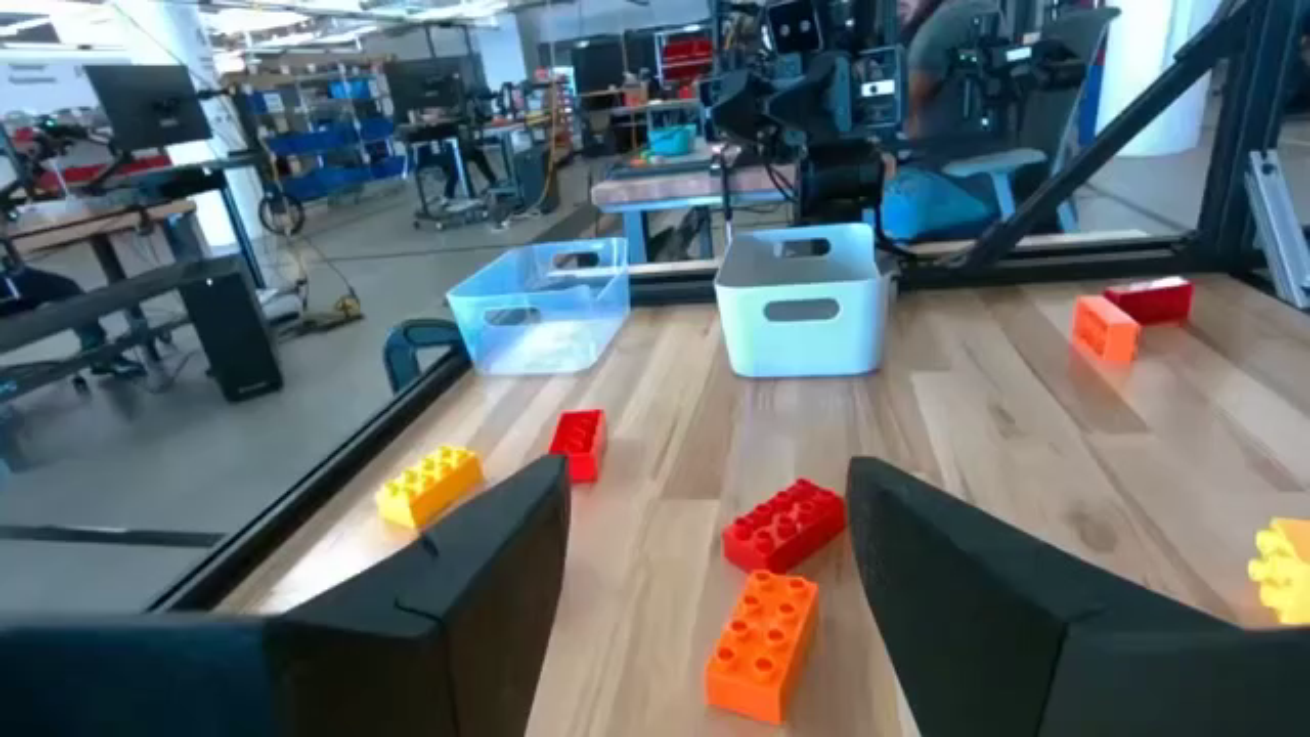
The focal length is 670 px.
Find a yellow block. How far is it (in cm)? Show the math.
Position in the image: (434, 482)
Endpoints: (385, 518), (475, 458)
Apparent span = sqrt((475 - 385)**2 + (518 - 458)**2) = 108 px
Actual span ~ 6.8 cm
Depth = focal length * actual span / apparent span = 670 * 6.8 / 108 = 42.2 cm
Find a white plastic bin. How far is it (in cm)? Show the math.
Position in the image: (803, 304)
Endpoints: (718, 308), (886, 296)
Apparent span = sqrt((886 - 718)**2 + (308 - 296)**2) = 168 px
Actual span ~ 12.8 cm
Depth = focal length * actual span / apparent span = 670 * 12.8 / 168 = 51.0 cm
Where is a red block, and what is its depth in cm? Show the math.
Position in the image: (793, 523)
Endpoints: (735, 563), (835, 496)
Apparent span = sqrt((835 - 735)**2 + (563 - 496)**2) = 120 px
Actual span ~ 6.5 cm
Depth = focal length * actual span / apparent span = 670 * 6.5 / 120 = 36.3 cm
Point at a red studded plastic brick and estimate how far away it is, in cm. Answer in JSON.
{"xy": [1153, 299], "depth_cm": 54.2}
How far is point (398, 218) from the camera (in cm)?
546.0
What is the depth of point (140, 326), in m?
3.157
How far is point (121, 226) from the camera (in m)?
2.706
